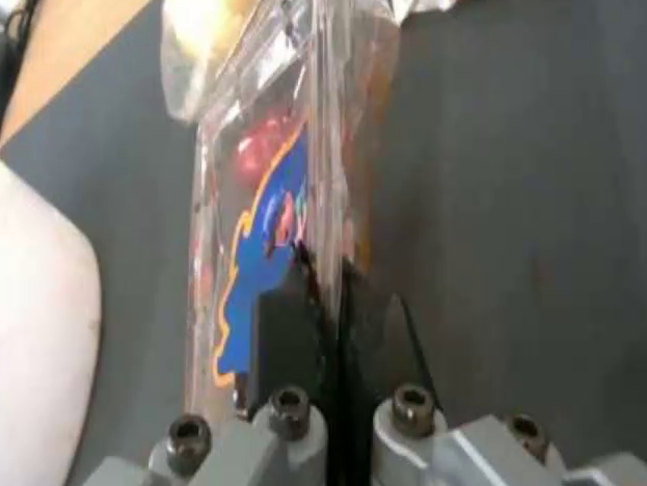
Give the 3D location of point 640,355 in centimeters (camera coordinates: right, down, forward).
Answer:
(8.4, 2.3, 14.1)

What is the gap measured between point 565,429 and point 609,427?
0.034 ft

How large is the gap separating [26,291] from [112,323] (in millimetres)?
54

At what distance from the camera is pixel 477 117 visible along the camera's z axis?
7.52 inches

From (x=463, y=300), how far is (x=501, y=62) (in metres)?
0.068

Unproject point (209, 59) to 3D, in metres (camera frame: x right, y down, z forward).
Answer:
(-0.059, -0.071, 0.258)

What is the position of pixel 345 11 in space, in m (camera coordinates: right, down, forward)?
(0.006, -0.050, 0.148)

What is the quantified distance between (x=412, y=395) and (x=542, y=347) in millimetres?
74

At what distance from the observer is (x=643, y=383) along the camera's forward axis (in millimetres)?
139

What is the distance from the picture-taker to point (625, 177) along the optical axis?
15.7cm

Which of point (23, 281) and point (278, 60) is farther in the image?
point (23, 281)

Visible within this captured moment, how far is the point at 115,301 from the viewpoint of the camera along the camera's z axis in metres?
0.306

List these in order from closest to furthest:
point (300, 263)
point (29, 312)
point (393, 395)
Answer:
point (393, 395) < point (300, 263) < point (29, 312)

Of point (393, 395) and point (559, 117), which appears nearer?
point (393, 395)

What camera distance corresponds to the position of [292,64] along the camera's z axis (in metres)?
0.162

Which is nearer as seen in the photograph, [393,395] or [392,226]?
[393,395]

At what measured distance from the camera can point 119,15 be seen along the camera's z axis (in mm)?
457

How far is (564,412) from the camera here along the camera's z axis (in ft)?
0.482

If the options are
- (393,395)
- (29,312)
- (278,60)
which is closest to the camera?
(393,395)

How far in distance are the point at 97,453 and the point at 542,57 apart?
0.262 m

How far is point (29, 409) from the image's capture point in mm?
252

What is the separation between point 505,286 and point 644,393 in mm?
43

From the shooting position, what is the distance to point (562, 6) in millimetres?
184
